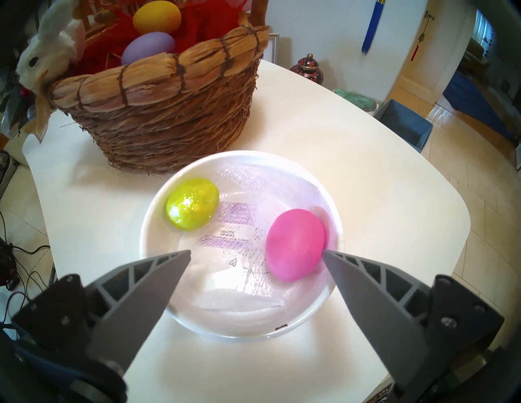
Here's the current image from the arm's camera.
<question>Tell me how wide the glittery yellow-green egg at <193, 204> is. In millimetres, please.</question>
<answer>The glittery yellow-green egg at <193, 204> measures 43 mm across.</answer>
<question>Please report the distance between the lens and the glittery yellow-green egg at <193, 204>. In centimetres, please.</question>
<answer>From the viewpoint of this photo, the glittery yellow-green egg at <193, 204> is 14 cm away.</answer>
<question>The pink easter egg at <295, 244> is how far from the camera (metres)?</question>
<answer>The range from the camera to the pink easter egg at <295, 244> is 0.13 m.</answer>
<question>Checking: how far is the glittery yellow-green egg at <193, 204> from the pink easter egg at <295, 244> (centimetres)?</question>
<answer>A straight line from the glittery yellow-green egg at <193, 204> to the pink easter egg at <295, 244> would be 8 cm long.</answer>
